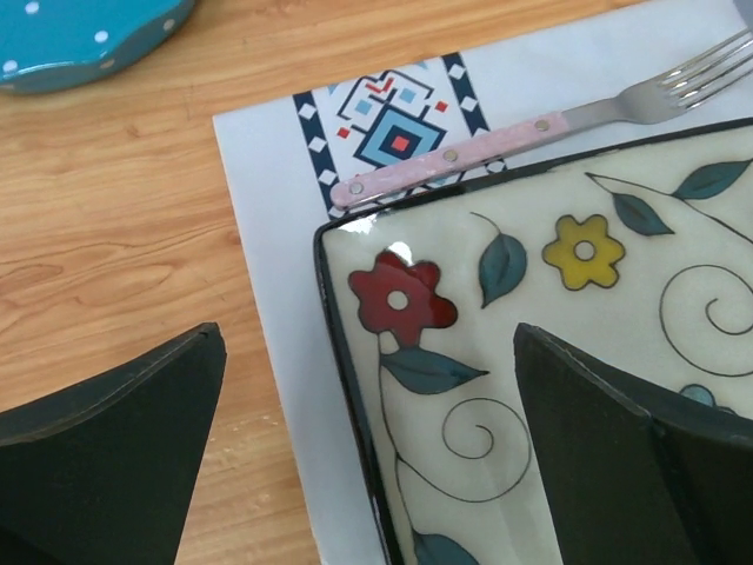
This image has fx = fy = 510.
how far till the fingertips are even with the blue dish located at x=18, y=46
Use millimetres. 181 millimetres.
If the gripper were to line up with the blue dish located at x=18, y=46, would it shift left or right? Left.
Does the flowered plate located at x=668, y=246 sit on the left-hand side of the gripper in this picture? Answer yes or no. No.
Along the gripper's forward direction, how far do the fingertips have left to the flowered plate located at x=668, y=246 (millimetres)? 64 millimetres.
